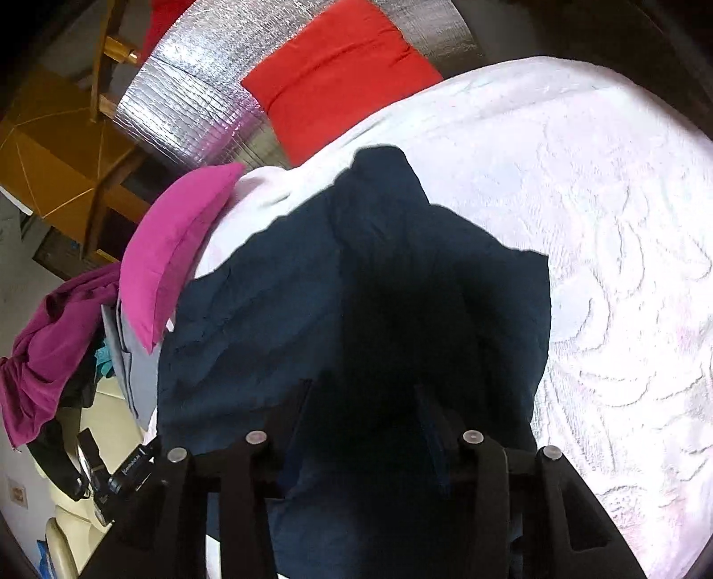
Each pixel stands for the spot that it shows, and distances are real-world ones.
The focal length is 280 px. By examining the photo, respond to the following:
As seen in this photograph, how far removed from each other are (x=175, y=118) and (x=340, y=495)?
100.6 centimetres

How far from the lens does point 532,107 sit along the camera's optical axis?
194 millimetres

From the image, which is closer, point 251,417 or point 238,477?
point 238,477

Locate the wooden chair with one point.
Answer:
(66,146)

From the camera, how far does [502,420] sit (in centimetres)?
10.5

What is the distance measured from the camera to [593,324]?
118 mm

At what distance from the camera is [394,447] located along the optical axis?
121 mm

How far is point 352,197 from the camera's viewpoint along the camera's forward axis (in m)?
0.203

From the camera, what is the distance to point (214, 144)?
0.672 meters

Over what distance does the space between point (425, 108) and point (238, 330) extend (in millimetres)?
383

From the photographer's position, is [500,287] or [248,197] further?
[248,197]

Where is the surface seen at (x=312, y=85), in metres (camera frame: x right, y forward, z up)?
(-0.110, 0.452, 0.515)

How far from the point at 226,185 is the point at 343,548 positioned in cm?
49.9

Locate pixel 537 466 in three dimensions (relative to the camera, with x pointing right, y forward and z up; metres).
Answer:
(0.054, 0.062, -0.047)

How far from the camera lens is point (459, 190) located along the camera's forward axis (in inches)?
8.42

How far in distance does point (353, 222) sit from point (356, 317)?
75 millimetres

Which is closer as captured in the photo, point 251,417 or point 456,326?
point 456,326

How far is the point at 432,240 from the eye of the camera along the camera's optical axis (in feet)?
0.531
